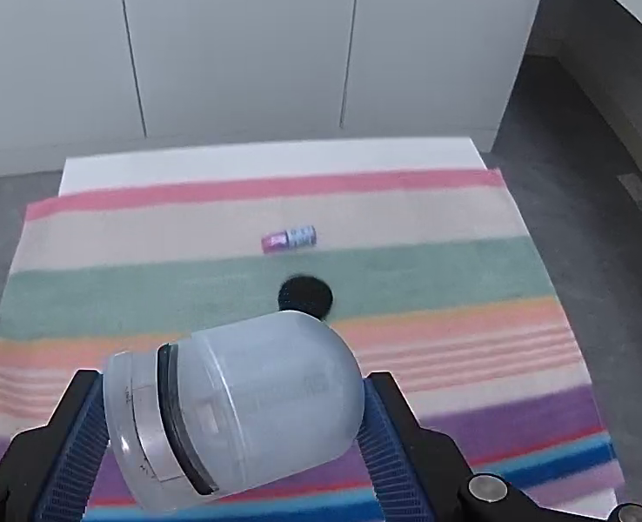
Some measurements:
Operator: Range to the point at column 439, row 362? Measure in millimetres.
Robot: Roughly 503 millimetres
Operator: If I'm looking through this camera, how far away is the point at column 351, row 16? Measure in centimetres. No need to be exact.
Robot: Roughly 104 centimetres
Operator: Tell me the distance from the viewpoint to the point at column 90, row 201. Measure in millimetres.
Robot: Roughly 578 millimetres
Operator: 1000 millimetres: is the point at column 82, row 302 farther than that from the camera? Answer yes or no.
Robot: No
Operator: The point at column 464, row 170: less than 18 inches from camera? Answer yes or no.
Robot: No
